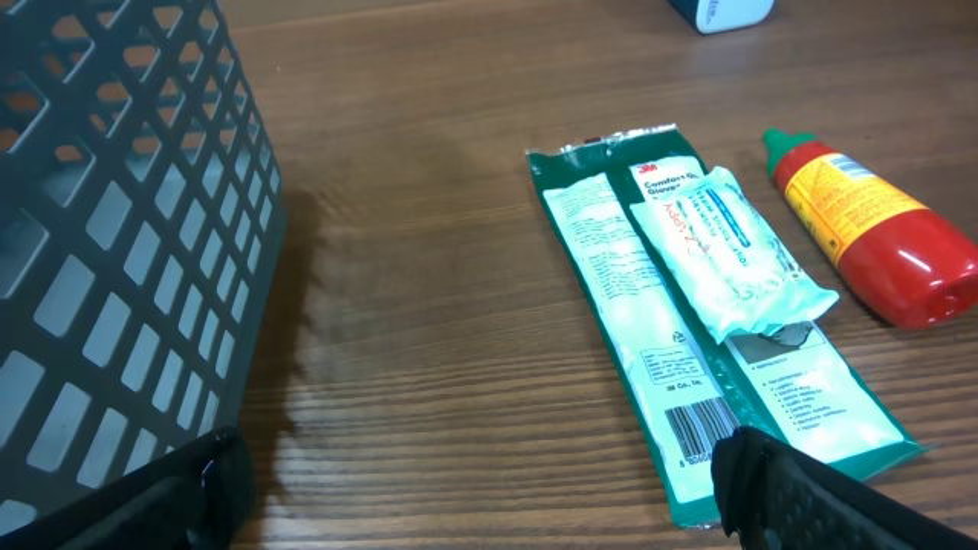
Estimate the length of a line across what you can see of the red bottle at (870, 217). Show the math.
Real size ≈ 5.9 cm
Endpoints: (836, 267), (892, 186)
Apparent size = √((892 - 836)² + (267 - 186)²) = 98 px
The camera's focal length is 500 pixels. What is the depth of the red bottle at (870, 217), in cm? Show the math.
Distance = focal length · real size / apparent size = 500 · 5.9 / 98 = 30.1 cm
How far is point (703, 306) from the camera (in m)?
0.30
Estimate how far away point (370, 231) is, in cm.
39.5
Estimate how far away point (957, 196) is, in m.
0.37
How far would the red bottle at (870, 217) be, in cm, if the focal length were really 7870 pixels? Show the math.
Distance = focal length · real size / apparent size = 7870 · 5.9 / 98 = 473.8 cm
